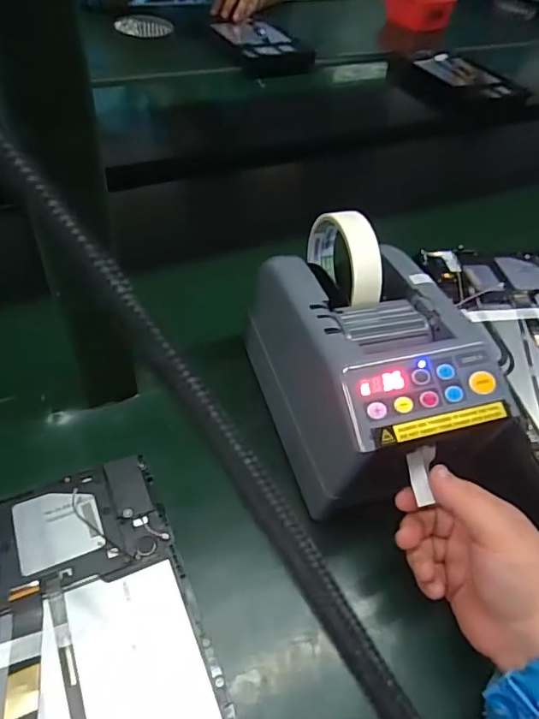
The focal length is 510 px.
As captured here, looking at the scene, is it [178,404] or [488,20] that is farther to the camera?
[488,20]

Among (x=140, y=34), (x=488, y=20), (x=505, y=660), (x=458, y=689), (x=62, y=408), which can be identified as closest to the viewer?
(x=505, y=660)

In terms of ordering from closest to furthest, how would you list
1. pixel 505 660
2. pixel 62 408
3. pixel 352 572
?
pixel 505 660 → pixel 352 572 → pixel 62 408

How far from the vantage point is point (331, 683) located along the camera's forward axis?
0.30 metres

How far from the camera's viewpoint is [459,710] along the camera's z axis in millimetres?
299

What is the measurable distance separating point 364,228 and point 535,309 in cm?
16.8

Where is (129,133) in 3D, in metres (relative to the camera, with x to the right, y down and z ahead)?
(-0.376, -0.606, 1.363)

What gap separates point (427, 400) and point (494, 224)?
3.559 feet

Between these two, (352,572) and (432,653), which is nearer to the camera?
(432,653)

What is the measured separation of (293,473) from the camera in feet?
1.26

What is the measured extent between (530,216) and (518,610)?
3.549 feet

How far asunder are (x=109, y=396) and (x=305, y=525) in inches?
7.31

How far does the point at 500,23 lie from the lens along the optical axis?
4.724 feet

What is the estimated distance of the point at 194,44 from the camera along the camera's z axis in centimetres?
108.9

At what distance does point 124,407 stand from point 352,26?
135.1 cm

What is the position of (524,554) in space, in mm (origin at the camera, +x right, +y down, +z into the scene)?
(136, 104, 271)

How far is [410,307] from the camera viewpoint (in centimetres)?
34.5

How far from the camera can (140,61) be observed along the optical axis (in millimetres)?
1079

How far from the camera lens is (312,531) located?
1.196ft

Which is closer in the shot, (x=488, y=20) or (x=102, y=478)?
(x=102, y=478)

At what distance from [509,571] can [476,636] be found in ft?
0.17

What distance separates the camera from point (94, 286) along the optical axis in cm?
37.0

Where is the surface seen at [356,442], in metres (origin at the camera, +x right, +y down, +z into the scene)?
(0.048, 0.046, 0.279)
